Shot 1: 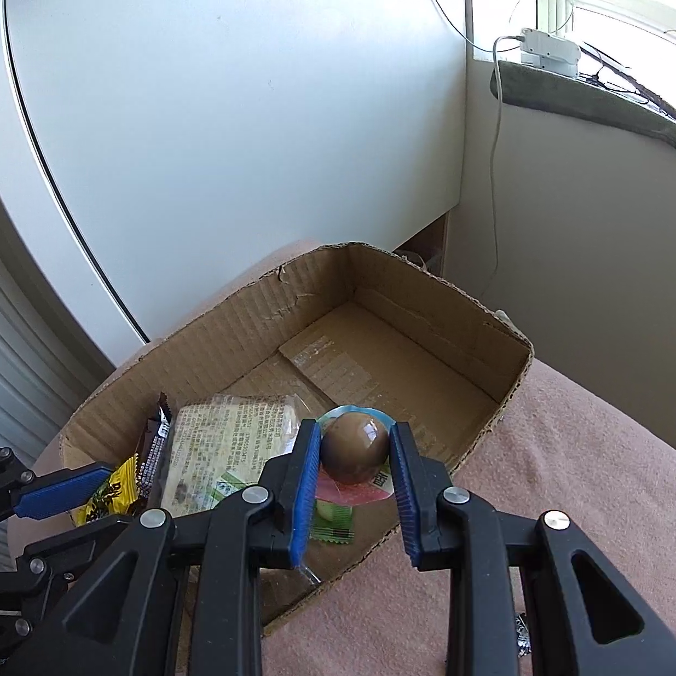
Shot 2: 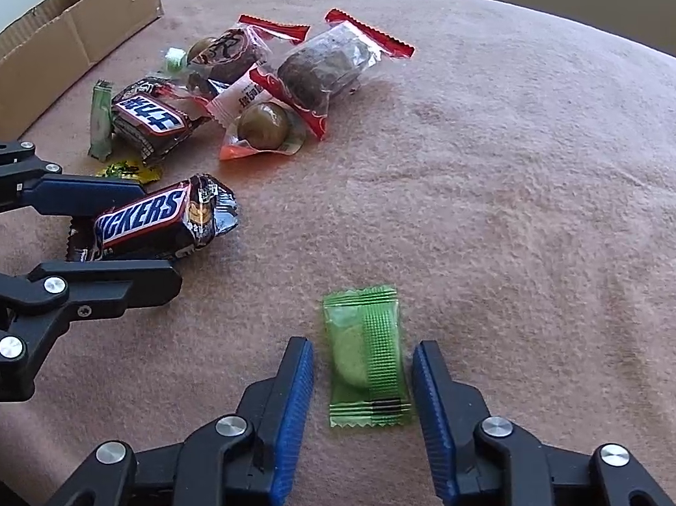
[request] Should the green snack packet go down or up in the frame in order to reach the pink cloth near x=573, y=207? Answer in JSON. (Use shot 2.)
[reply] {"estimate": "up"}
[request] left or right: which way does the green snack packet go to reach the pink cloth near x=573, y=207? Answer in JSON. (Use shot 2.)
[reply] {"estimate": "right"}
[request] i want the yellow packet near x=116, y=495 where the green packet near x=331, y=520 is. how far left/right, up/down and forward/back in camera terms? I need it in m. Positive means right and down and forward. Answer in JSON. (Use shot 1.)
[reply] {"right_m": 0.084, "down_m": 0.037, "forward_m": 0.069}
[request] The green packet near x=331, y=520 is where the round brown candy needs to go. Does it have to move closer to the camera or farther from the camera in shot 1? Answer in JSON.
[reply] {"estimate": "farther"}
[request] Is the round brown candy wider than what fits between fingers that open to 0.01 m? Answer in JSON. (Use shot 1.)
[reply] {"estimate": true}
